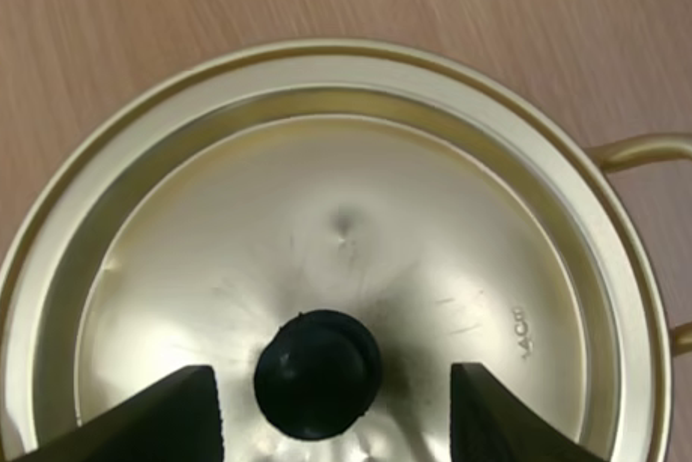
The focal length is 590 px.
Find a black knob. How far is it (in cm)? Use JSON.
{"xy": [318, 373], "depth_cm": 11.8}
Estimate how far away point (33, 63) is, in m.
0.220
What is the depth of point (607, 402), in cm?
14.7
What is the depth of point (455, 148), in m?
0.155
